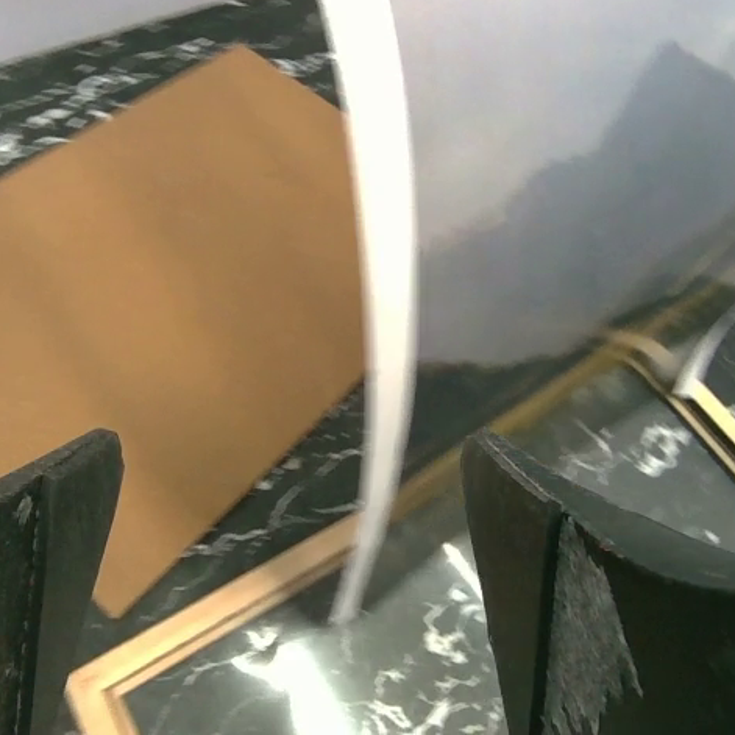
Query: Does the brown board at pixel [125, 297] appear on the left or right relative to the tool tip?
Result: left
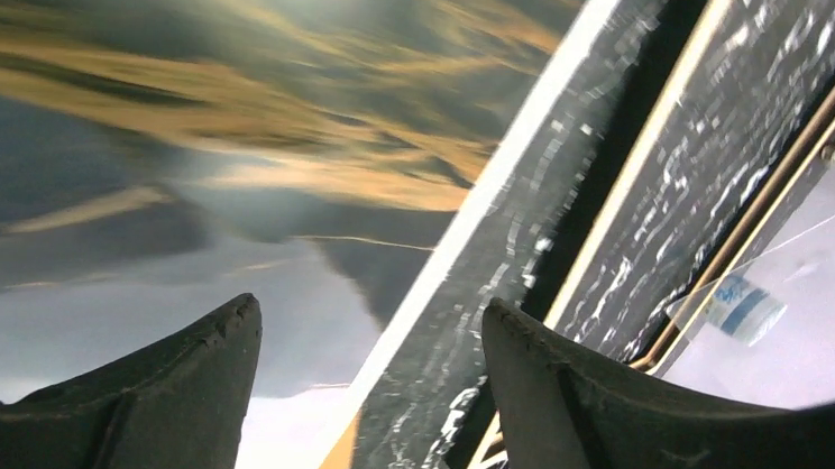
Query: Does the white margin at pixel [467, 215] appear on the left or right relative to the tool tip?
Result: right
